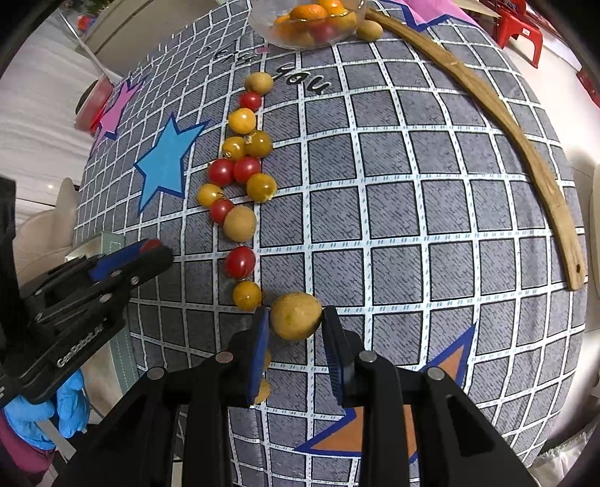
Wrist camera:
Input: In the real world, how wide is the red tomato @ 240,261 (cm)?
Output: 2.2 centimeters
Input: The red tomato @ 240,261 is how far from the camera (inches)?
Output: 5.9 inches
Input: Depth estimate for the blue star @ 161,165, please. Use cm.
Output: 21.4 centimeters
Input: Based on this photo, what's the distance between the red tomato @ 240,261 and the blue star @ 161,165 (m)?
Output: 0.168 meters
